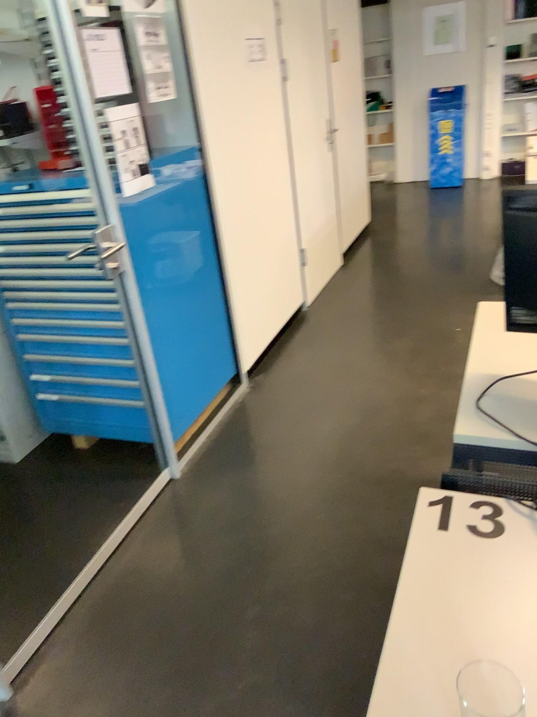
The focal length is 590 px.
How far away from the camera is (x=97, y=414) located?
2738 mm

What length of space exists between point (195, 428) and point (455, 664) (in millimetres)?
2055

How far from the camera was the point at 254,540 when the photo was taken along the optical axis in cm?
214

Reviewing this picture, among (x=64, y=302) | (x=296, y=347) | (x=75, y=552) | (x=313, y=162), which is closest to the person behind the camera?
(x=75, y=552)

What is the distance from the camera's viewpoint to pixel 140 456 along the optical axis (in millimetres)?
2723

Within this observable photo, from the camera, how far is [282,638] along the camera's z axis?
1.75 meters

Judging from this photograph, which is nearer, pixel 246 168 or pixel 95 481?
pixel 95 481

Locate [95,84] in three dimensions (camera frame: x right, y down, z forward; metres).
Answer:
(-0.57, -0.87, 1.95)

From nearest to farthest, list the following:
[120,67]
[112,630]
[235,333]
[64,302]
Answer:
[112,630], [120,67], [64,302], [235,333]

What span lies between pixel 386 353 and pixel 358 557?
5.16ft

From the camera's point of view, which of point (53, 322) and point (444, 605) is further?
point (53, 322)

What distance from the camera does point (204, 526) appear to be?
224 centimetres

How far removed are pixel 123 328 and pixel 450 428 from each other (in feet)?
4.85

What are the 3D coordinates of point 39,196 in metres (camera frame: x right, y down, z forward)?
(-0.90, -0.61, 2.33)

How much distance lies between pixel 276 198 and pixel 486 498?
267 centimetres

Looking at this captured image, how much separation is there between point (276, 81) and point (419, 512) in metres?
2.97

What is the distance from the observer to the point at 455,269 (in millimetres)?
4531

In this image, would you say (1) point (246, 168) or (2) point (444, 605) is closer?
(2) point (444, 605)

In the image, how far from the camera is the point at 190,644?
177 centimetres

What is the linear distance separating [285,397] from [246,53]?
69.2 inches

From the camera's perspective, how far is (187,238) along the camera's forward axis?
2.60 m

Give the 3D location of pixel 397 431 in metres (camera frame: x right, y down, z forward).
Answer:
(0.59, 0.36, 2.68)

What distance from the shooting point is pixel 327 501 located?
7.50 feet
